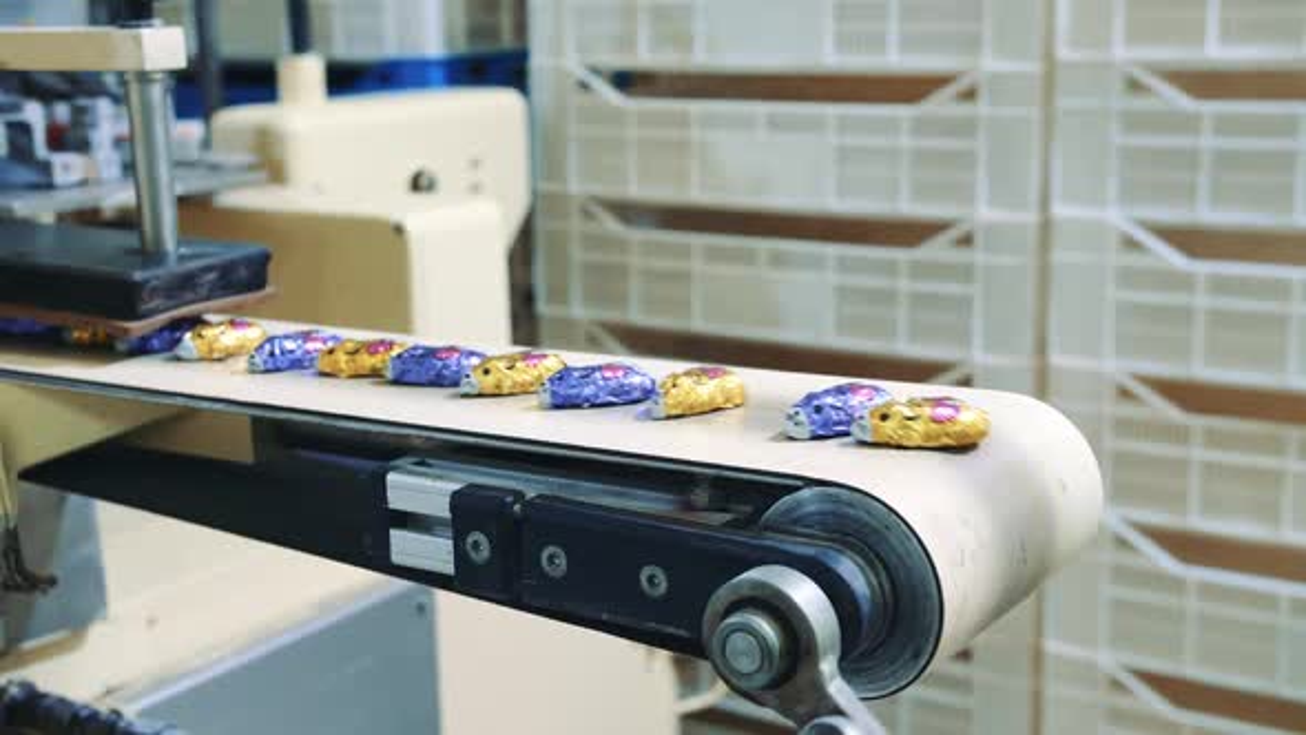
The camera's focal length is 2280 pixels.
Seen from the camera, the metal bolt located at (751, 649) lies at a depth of 69.2 cm.
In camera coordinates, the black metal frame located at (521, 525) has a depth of 76.1 cm.
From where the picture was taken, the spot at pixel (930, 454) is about 75.2 cm away.
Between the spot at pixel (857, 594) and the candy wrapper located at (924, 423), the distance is 8.5 cm.
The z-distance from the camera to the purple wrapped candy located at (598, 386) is 82.3 cm.
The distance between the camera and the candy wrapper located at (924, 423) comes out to 75.9 cm.
